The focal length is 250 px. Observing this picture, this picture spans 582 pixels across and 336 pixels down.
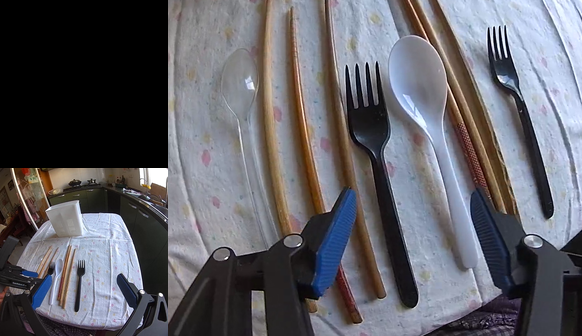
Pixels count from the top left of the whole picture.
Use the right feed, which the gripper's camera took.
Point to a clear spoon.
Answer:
(241, 83)

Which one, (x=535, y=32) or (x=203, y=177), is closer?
(x=203, y=177)

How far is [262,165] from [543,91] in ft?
0.767

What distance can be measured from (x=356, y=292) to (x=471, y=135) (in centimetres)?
13.7

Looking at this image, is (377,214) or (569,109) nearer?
(377,214)

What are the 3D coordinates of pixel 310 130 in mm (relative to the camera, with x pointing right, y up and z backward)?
(-42, 23, -157)

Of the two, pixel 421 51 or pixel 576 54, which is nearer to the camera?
pixel 421 51

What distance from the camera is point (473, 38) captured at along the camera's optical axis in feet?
0.565

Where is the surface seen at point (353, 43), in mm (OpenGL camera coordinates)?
(-17, 84, -159)

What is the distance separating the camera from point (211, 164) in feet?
0.482

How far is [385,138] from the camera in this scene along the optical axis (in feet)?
0.527

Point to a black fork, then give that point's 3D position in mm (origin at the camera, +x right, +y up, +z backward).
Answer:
(371, 125), at (-3, 27, -160)

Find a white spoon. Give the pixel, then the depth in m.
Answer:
(422, 92), 0.162 m

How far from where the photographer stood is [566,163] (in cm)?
18.6

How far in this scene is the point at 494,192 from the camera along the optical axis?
6.64 inches

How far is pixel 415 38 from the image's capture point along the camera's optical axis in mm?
147

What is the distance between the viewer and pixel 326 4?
0.499ft

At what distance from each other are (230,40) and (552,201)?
29.4 centimetres

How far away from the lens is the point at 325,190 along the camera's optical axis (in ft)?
0.519

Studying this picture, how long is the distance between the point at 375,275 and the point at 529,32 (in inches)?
9.72
